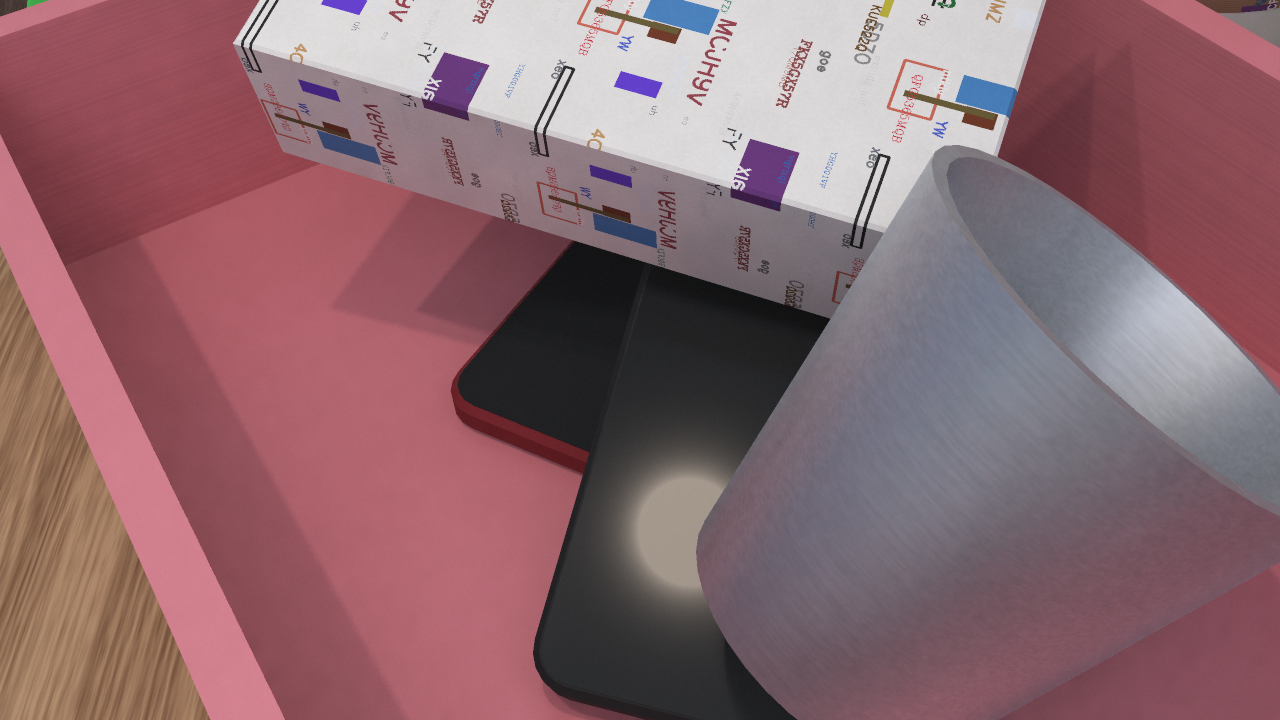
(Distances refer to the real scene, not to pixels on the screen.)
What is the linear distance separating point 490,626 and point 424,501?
0.130 feet

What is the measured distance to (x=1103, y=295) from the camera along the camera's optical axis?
25.8 cm

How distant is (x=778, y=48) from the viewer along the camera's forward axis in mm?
283

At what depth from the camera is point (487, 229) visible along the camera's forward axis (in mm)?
396

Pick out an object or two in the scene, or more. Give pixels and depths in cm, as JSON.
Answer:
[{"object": "cup", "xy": [991, 465], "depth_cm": 19.6}]

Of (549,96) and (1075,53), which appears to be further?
(1075,53)

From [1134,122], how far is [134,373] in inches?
10.36

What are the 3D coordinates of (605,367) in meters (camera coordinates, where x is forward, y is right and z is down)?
(0.344, -0.009, 0.002)

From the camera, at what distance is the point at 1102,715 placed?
280 millimetres

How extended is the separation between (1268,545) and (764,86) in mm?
132

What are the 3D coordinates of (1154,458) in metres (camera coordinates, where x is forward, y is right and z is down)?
(0.185, 0.068, 0.013)

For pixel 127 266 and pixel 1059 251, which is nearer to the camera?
pixel 1059 251

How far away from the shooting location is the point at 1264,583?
29.9 centimetres

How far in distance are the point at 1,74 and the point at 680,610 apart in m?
0.22

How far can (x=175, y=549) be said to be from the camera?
0.766 feet

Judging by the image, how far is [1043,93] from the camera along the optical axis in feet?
1.22

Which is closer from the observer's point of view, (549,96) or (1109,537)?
(1109,537)

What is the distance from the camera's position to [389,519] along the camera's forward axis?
1.070ft
